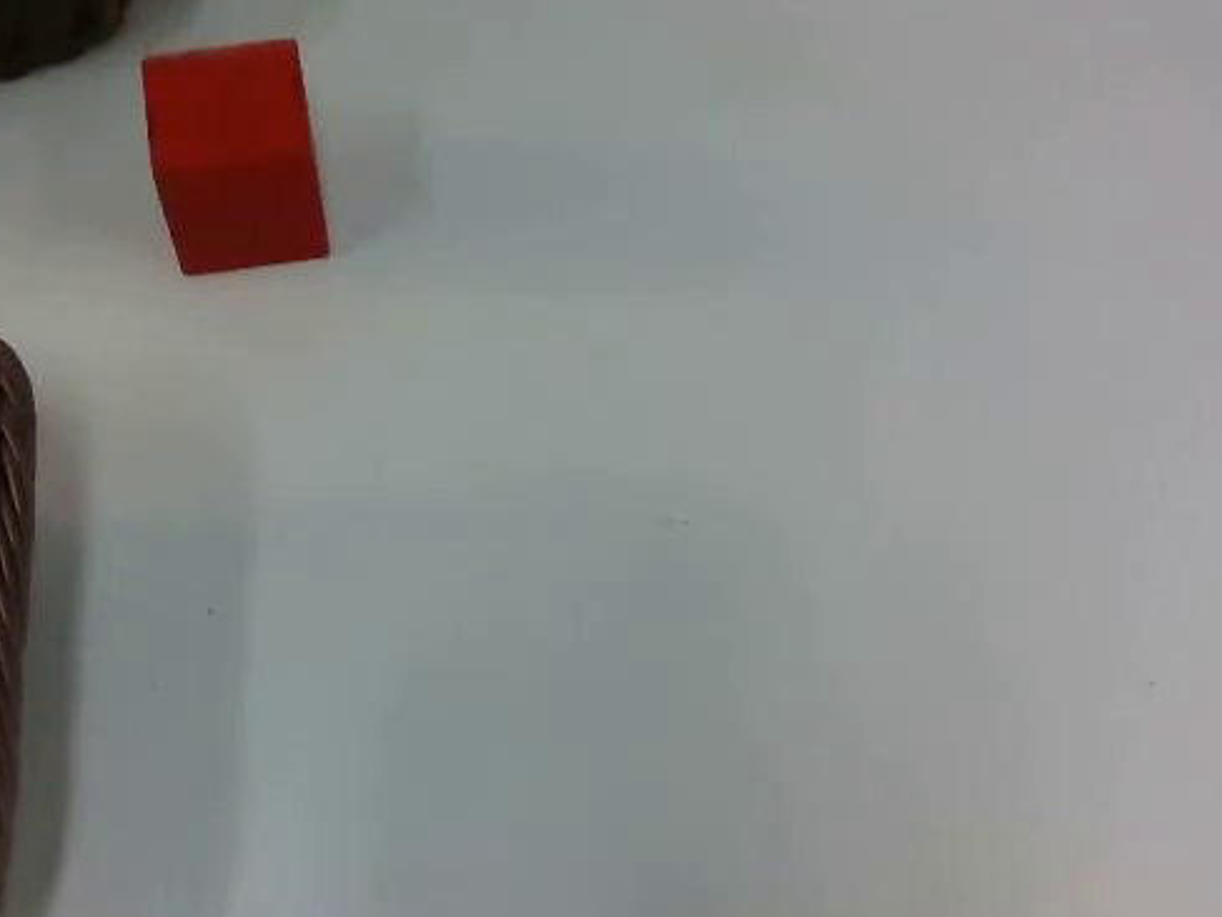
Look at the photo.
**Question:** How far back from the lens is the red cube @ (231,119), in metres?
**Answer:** 0.47m

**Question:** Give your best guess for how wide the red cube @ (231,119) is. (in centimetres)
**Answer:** 5cm

